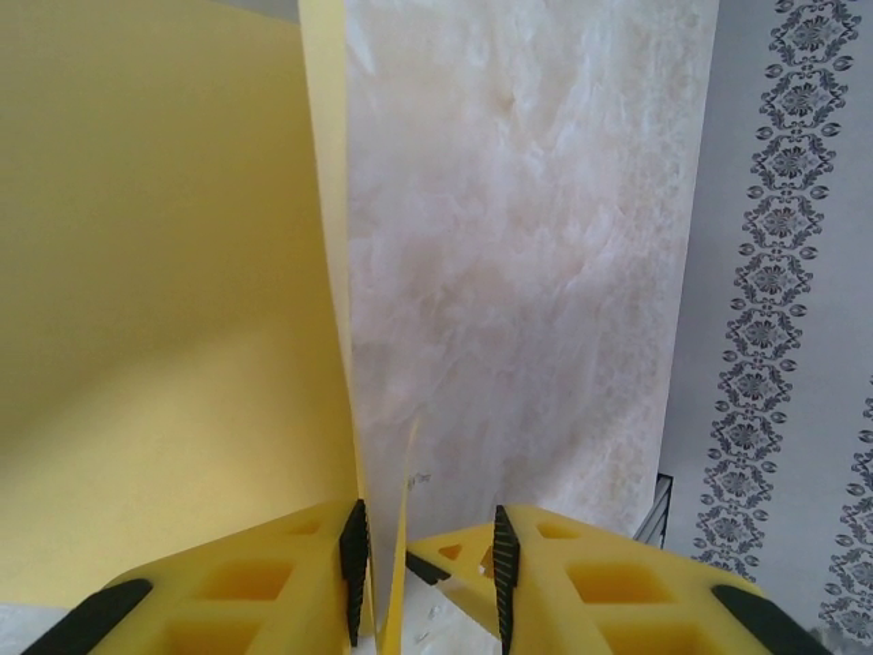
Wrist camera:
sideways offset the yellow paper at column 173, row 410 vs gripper My estimate is 5.8 centimeters left.
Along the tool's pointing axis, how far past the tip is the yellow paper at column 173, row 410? Estimated 3.0 centimeters.
